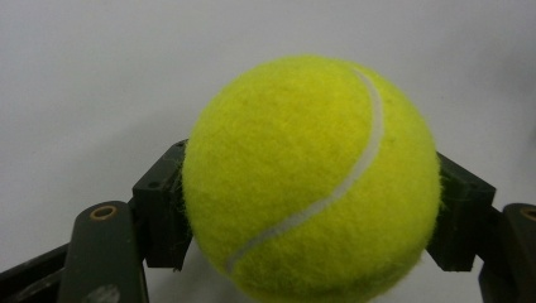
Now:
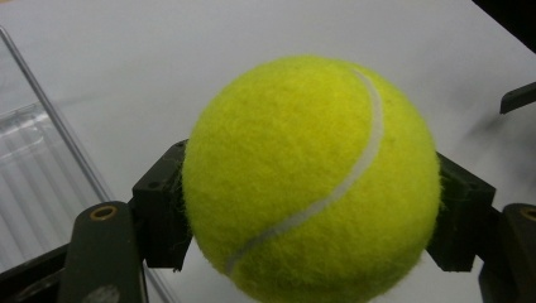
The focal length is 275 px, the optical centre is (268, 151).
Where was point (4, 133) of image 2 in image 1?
out of view
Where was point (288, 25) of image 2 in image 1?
out of view
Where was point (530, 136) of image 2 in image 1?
out of view
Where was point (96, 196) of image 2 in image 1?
out of view
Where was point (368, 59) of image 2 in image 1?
[350, 23]
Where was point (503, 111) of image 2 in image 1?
out of view
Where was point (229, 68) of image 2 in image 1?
[89, 46]
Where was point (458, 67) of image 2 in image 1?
[493, 29]
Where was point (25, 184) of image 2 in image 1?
out of view
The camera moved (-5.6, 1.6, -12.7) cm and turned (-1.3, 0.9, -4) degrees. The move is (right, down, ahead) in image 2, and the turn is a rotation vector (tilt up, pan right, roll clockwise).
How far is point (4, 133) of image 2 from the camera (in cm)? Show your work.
Match in image 1: out of view, so can't triangulate
Depth ≈ 20.0 cm
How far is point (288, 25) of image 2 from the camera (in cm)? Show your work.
Match in image 1: out of view, so can't triangulate
Depth ≈ 31.4 cm
